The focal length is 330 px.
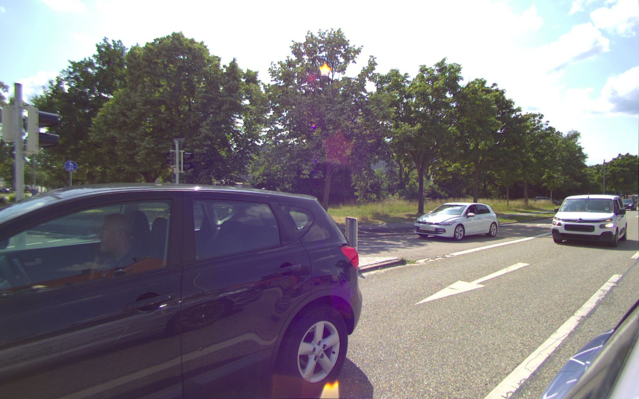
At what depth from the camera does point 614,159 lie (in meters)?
78.3

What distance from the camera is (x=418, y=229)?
1338 cm

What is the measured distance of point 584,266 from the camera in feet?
24.2

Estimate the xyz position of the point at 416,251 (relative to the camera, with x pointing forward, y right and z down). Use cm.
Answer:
(949, 292, 155)

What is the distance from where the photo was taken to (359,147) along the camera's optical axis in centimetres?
1943

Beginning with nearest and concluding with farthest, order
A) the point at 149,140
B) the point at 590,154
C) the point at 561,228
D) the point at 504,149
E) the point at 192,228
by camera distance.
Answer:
1. the point at 192,228
2. the point at 561,228
3. the point at 149,140
4. the point at 504,149
5. the point at 590,154

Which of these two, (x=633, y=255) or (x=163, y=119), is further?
(x=163, y=119)

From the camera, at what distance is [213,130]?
19.5 metres

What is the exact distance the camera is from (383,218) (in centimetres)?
2073

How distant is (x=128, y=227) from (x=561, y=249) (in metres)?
11.8

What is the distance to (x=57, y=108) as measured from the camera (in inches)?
1244

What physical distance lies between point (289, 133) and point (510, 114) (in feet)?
71.9

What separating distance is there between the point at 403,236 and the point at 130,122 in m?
16.7

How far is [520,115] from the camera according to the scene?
30.9 meters

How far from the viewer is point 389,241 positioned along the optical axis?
465 inches

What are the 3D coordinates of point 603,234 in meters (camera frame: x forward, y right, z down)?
(10.94, 9.54, 1.23)

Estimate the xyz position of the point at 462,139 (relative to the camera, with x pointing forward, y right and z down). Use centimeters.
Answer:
(3107, 1386, -512)

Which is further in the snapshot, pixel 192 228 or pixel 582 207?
pixel 582 207

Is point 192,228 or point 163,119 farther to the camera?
point 163,119

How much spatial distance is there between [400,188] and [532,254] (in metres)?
45.0

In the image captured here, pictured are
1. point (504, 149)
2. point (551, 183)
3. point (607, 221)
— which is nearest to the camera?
point (607, 221)

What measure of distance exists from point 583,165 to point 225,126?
91.7 metres

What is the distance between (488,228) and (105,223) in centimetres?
1450
